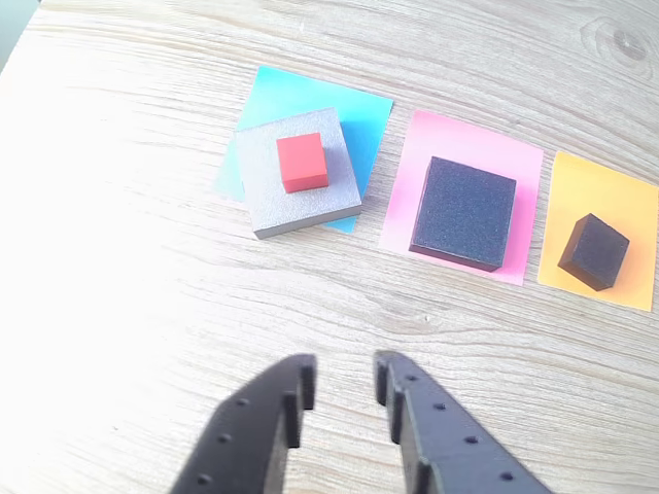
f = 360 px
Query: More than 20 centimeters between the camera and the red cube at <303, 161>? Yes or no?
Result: yes
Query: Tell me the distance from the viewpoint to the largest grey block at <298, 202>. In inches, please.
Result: 12.5 inches
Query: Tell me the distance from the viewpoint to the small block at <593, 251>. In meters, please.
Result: 0.321 meters
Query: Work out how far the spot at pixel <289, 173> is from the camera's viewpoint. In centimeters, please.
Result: 30.3 centimeters
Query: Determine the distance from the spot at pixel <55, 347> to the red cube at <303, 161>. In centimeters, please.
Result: 26.7 centimeters
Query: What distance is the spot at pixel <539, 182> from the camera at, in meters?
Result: 0.355 meters
